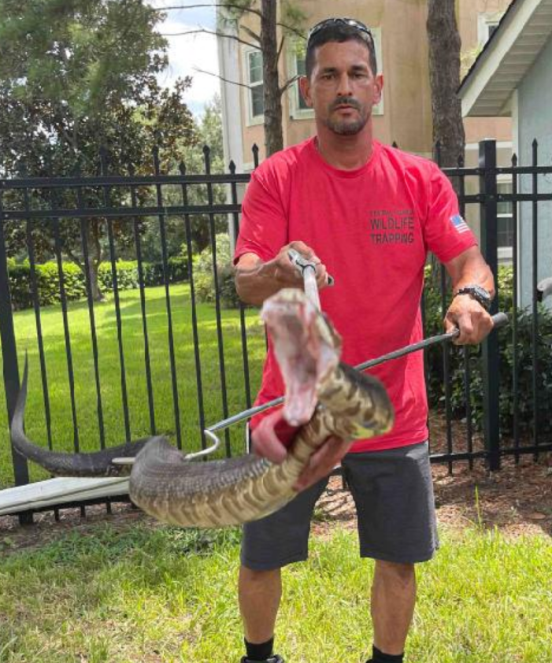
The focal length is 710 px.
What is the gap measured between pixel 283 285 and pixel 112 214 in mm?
2900

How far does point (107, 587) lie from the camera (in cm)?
370

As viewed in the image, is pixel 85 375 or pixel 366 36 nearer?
pixel 366 36

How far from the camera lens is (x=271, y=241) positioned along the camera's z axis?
241 cm

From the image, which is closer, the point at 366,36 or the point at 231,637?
the point at 366,36

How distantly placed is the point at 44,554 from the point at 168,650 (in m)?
1.34

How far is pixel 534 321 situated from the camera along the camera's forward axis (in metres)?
5.32

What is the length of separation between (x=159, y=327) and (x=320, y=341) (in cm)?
1474

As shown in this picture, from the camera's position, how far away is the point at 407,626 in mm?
2656

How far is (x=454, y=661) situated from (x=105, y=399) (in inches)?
250

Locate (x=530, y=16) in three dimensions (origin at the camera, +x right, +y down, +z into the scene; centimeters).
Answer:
(273, -338, 760)

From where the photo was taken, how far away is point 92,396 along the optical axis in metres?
9.02

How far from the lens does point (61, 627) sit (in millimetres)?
3391

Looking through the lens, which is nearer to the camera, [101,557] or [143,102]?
[101,557]

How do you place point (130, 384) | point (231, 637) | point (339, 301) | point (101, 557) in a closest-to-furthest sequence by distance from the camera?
1. point (339, 301)
2. point (231, 637)
3. point (101, 557)
4. point (130, 384)

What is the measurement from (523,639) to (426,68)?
18653mm

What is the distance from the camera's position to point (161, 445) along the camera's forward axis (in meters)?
1.94

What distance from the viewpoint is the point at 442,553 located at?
390 centimetres

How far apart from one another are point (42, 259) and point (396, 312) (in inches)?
1184

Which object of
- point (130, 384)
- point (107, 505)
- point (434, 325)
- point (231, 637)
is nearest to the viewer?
point (231, 637)

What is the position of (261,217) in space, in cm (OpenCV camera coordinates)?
(-5, -39, 242)

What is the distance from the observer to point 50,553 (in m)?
4.22

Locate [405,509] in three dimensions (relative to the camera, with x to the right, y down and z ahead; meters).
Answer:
(0.46, 0.64, 2.55)
